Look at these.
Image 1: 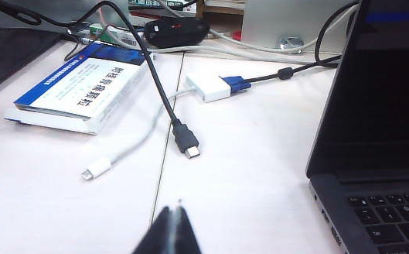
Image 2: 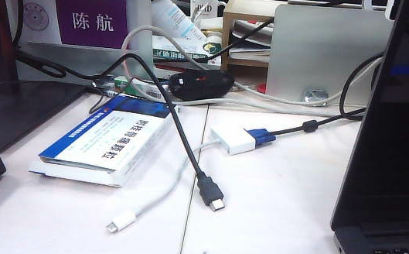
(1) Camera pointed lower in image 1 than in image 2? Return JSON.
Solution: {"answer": "yes"}
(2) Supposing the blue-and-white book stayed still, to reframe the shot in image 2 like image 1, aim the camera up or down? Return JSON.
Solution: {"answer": "down"}
